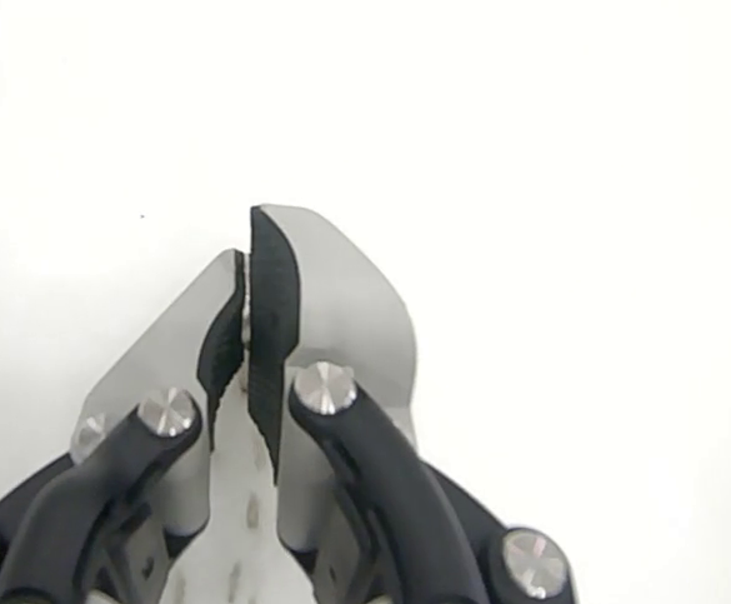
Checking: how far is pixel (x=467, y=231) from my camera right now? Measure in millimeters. 169
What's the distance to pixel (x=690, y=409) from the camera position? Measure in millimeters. 187
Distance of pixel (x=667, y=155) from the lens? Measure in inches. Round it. 8
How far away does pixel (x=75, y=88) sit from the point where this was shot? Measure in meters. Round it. 0.13
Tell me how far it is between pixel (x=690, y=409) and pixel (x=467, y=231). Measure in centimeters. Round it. 8
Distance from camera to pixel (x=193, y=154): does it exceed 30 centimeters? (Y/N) N
